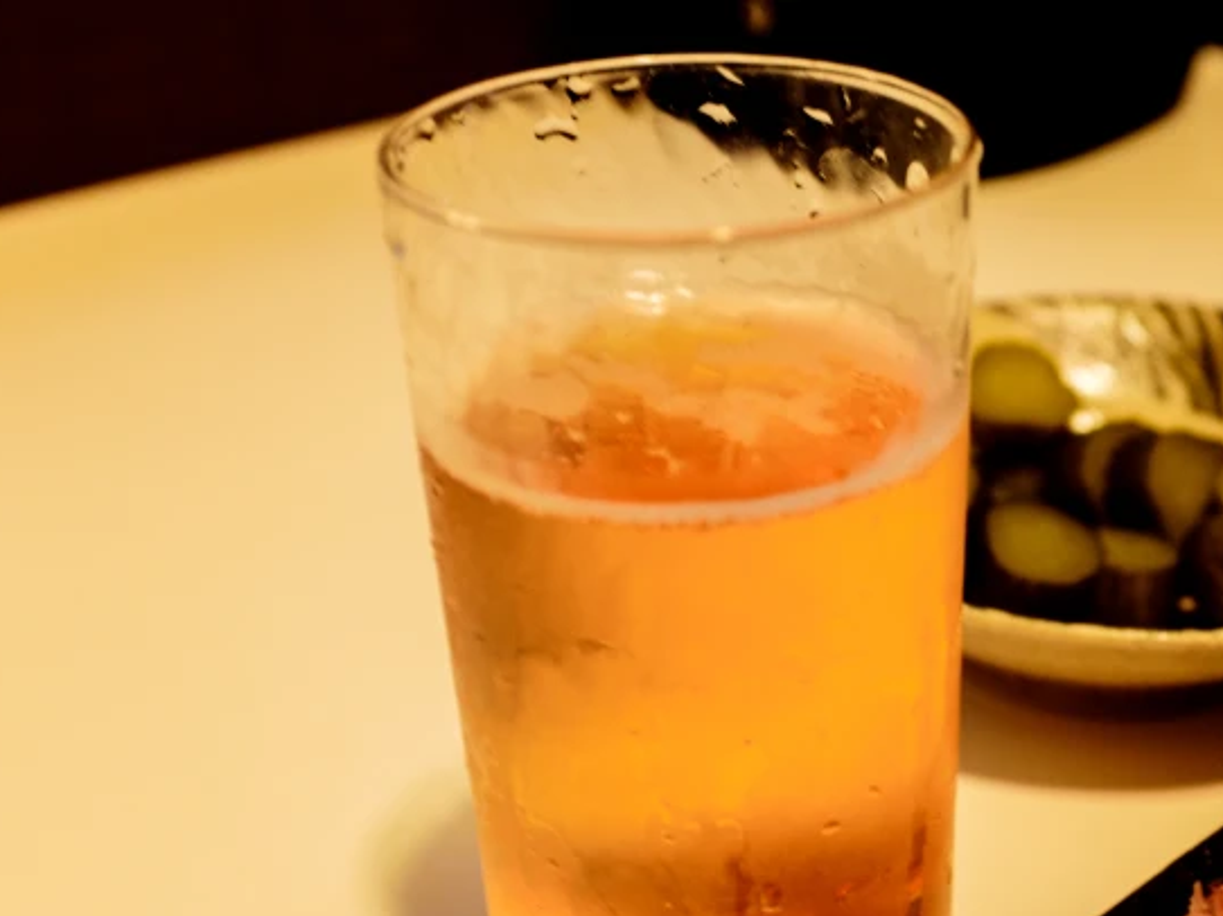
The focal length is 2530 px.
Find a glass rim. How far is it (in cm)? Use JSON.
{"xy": [673, 238], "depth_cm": 26.0}
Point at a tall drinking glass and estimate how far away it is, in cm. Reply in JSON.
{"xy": [696, 571], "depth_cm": 27.2}
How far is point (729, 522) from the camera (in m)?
0.27
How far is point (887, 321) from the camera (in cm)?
29.1
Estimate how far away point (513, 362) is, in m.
0.28
